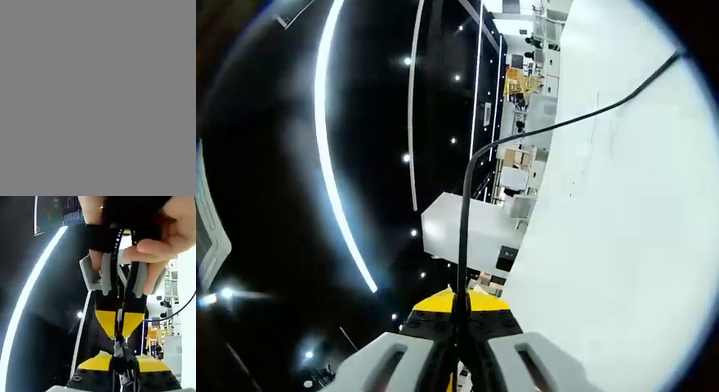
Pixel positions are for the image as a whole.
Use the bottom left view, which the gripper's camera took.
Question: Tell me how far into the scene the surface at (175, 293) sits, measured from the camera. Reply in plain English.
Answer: Relative to the camera, the surface at (175, 293) sits at a depth of 238.3 centimetres.

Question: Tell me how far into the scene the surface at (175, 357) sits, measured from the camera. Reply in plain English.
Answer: Relative to the camera, the surface at (175, 357) sits at a depth of 121.2 centimetres.

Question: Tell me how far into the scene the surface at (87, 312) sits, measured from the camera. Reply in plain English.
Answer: Relative to the camera, the surface at (87, 312) sits at a depth of 366.0 centimetres.

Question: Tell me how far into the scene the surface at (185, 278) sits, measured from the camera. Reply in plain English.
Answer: Relative to the camera, the surface at (185, 278) sits at a depth of 59.2 centimetres.

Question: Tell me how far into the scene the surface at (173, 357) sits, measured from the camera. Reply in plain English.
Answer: Relative to the camera, the surface at (173, 357) sits at a depth of 122.0 centimetres.

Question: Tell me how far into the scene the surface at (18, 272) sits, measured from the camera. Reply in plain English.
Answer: Relative to the camera, the surface at (18, 272) sits at a depth of 204.3 centimetres.

